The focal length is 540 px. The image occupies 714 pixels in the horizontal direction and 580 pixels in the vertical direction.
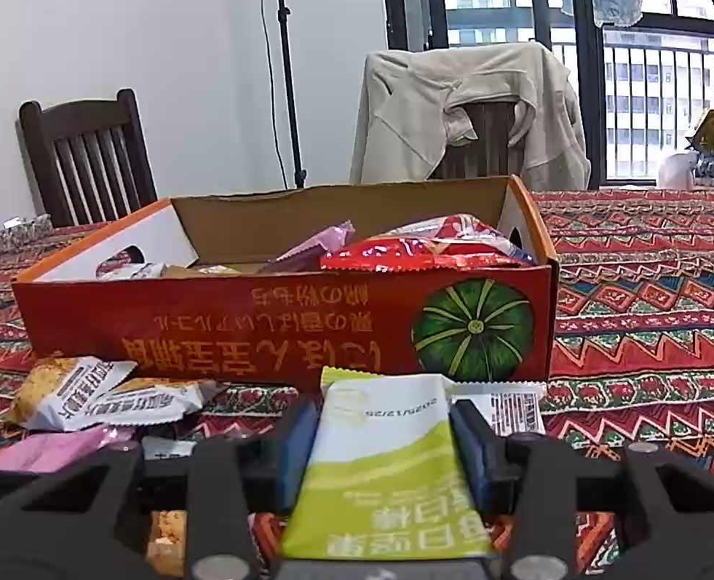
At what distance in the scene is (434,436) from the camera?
0.369 feet

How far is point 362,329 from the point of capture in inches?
10.22

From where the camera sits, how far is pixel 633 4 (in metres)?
2.019

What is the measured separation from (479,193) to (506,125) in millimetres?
786

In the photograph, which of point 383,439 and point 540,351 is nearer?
point 383,439

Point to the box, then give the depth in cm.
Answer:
(273, 327), 26.8 cm

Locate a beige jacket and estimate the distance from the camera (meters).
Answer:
(408, 110), 1.171 meters

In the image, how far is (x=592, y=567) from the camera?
0.152 metres

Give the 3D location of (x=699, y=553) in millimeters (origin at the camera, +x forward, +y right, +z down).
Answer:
(51, 41, 32)

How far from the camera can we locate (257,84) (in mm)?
1878

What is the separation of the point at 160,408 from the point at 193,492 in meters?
0.166

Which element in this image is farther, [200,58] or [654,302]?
[200,58]

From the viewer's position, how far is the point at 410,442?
110mm

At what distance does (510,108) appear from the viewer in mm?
1123

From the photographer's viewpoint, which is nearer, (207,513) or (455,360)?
(207,513)

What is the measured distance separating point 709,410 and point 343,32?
1.841 m

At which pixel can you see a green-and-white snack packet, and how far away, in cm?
[389,472], 9.8 cm

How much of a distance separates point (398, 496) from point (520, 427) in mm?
149

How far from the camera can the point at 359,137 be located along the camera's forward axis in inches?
49.53

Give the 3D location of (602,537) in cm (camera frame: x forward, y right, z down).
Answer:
(16.1, 8.5, 8.7)
